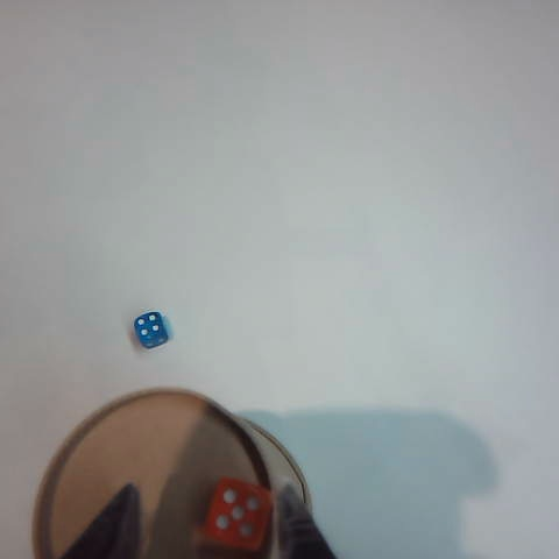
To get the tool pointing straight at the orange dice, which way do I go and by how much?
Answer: Right 5 mm; down 19 mm
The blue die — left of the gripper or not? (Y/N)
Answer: Y
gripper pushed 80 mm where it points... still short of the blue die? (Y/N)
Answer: Y
